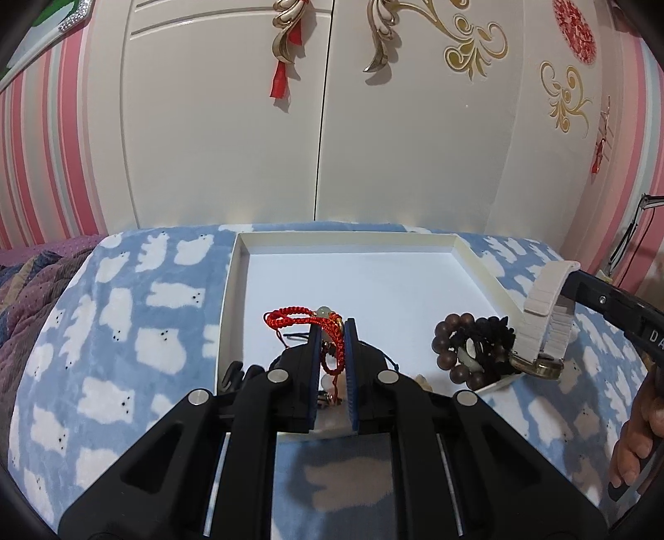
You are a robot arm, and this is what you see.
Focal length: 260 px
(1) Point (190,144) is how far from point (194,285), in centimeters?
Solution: About 21 cm
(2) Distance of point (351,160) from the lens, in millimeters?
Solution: About 368 mm
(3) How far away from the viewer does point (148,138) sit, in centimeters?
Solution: About 28 cm
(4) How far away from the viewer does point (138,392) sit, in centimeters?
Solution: About 15 cm
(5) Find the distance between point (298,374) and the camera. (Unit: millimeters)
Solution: About 84 mm
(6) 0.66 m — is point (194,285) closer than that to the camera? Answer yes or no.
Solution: Yes
